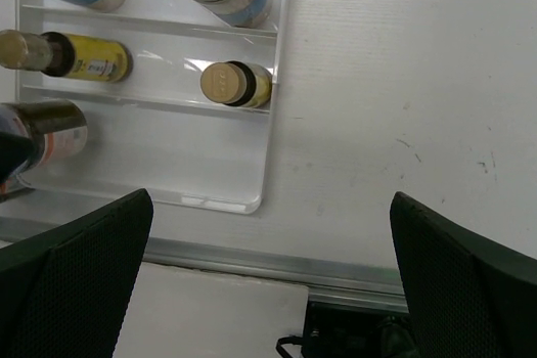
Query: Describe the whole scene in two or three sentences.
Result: A white tiered rack holding several small bottles and jars sits at the upper left of a scuffed white surface. A metal rail runs along the edge of the surface, with a pale panel and a dark gap below it. Two black gripper fingers reach in from the lower corners.
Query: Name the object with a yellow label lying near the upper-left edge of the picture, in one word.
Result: Bottle
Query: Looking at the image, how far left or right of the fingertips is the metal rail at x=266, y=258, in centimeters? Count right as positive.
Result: -1.8
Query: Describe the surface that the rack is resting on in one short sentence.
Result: It is a plain white surface with a few dark scuff marks.
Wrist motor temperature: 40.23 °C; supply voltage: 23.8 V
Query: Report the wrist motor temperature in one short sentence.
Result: The wrist motor temperature is 40.23 °C.
